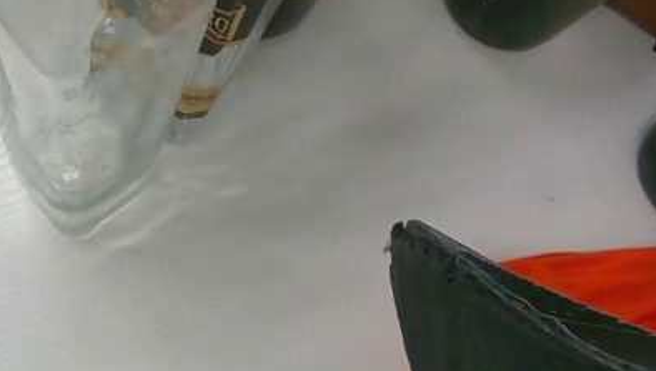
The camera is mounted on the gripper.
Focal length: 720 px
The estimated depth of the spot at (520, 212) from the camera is 40.1 cm.
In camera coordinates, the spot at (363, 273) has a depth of 36.3 cm.
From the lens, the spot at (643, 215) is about 42.5 cm away.
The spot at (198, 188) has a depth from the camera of 34.6 cm.
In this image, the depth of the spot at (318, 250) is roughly 35.9 cm.
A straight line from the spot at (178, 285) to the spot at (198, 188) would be 4.8 cm long.
